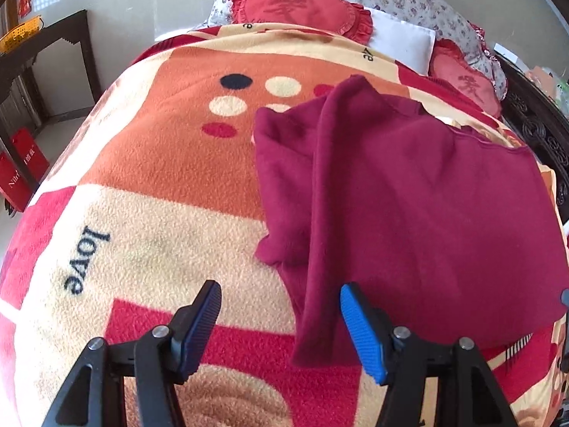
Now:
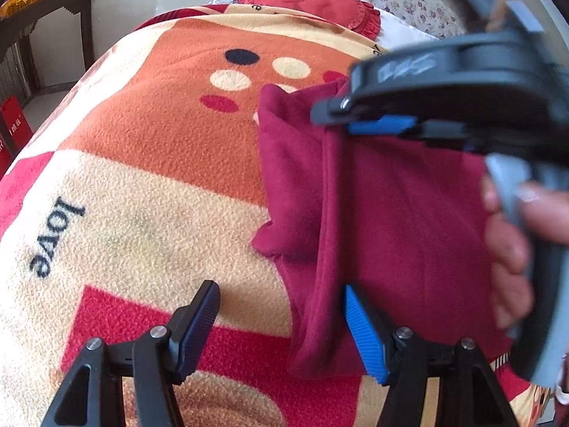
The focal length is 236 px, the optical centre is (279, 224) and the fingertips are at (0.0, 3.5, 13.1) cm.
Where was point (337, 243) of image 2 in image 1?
[327, 250]
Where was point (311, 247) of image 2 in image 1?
[306, 255]
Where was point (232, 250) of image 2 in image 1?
[239, 262]
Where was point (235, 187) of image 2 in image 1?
[238, 207]
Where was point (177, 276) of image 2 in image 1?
[192, 286]
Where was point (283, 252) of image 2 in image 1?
[283, 260]
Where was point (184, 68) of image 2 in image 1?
[184, 98]
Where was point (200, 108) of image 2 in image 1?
[202, 137]
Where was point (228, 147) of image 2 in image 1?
[229, 170]
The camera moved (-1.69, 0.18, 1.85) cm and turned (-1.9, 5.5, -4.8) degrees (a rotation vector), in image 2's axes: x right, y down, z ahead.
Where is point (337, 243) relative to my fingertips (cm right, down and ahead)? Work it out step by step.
Same point in image 1: (327, 250)
Lens distortion: small
With the camera's turn undone = (327, 250) rotated by (1.9, -5.5, 4.8) degrees = (302, 245)
Shift in x = 302 − 337 = -35 px
Pixels from centre = 302 − 279 = 23 px
Depth = (focal length × move right − pixels from centre × move ahead) / shift = (236 × (-1.69) − 23 × 1.85) / (-35) = (-398.84 − 42.55) / (-35) = -441.39 / (-35) = 12.6 cm
Right of the camera = (x − centre x) × depth / focal length = (337 − 279) × 12.6 / 236 = 3.1 cm
Down from the camera = (y − centre y) × depth / focal length = (243 − 224) × 12.6 / 236 = 1.0 cm
From the fingertips = (right, down, depth) − fingertips = (3.1, 1.0, 12.6) − (0.0, 3.5, 13.1) = (3.1, -2.5, -0.5) cm
Between the fingers? no
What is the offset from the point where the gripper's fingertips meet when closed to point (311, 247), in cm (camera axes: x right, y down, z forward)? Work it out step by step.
Same point in image 1: (306, 255)
Lens distortion: small
With the camera's turn undone = (306, 255) rotated by (1.9, -5.5, 4.8) degrees = (281, 248)
Shift in x = 281 − 311 = -30 px
Pixels from centre = 281 − 279 = 2 px
Depth = (focal length × move right − pixels from centre × move ahead) / shift = (236 × (-1.69) − 2 × 1.85) / (-30) = (-398.84 − 3.7) / (-30) = -402.54 / (-30) = 13.4 cm
Right of the camera = (x − centre x) × depth / focal length = (311 − 279) × 13.4 / 236 = 1.8 cm
Down from the camera = (y − centre y) × depth / focal length = (247 − 224) × 13.4 / 236 = 1.3 cm
From the fingertips = (right, down, depth) − fingertips = (1.8, 1.3, 13.4) − (0.0, 3.5, 13.1) = (1.8, -2.2, 0.3) cm
Between the fingers? no
